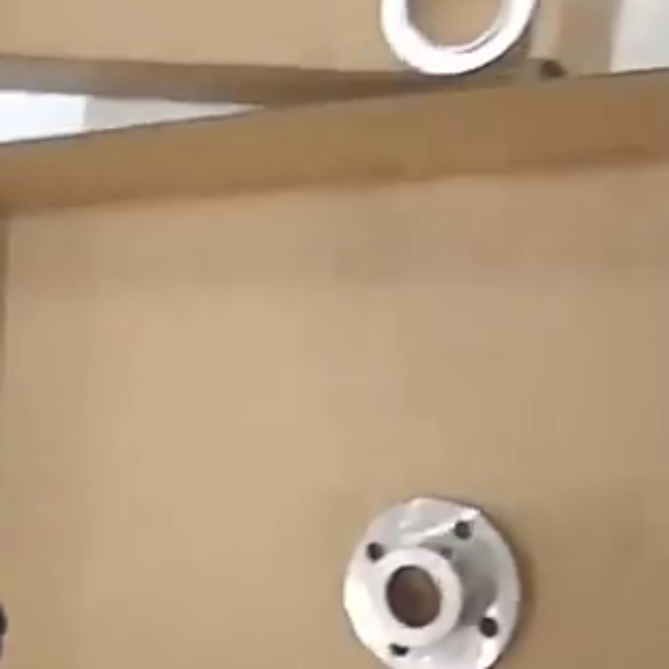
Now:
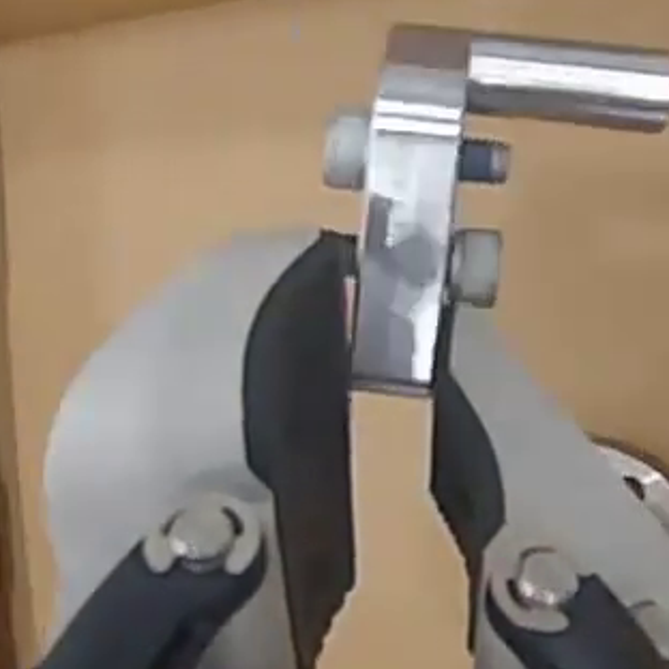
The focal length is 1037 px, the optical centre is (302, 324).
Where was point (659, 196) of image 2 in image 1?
[485, 333]
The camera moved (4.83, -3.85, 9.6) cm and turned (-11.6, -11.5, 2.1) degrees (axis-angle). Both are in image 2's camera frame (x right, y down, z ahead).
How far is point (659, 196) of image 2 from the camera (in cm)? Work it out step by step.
Match in image 1: (485, 333)
Lens distortion: small
With the camera's turn undone = (485, 333) rotated by (11.6, 11.5, -2.1) degrees = (714, 103)
Shift in y = 103 − 196 = -93 px
Pixels from centre = 103 − 324 = -221 px
Depth = (focal length × move down − pixels from centre × move ahead) / shift = (1037 × (-3.85) − (-221) × 9.6) / (-93) = (-3992.45 − (-2121.6)) / (-93) = -1870.85 / (-93) = 20.1 cm
